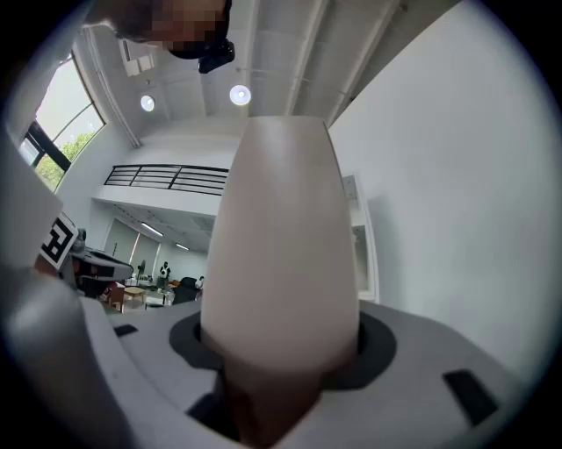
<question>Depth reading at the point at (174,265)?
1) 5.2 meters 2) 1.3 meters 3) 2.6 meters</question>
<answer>1</answer>
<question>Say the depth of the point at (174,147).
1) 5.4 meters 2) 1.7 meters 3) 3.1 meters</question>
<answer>3</answer>
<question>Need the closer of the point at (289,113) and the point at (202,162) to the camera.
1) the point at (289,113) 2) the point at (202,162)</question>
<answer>2</answer>
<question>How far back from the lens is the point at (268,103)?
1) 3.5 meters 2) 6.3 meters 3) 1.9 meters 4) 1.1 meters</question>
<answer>1</answer>
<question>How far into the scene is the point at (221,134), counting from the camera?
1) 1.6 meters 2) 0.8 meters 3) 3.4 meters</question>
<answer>3</answer>
